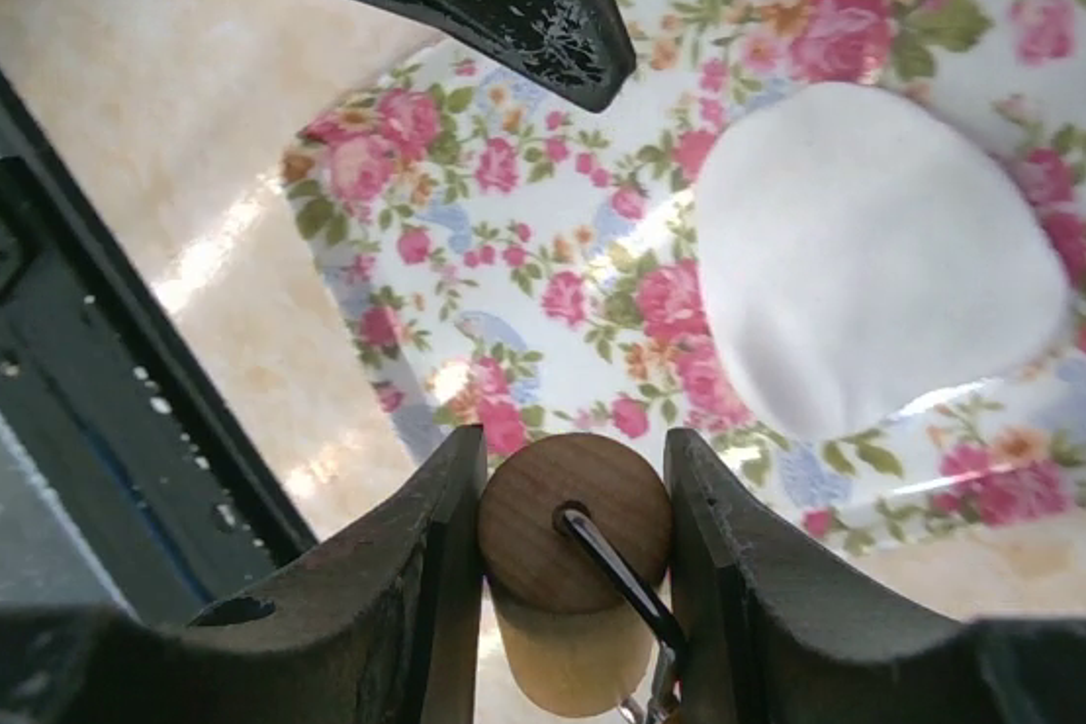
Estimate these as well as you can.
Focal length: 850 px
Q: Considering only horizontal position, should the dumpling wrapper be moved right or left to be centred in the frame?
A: Left.
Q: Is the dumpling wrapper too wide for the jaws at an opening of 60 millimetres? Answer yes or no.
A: Yes.
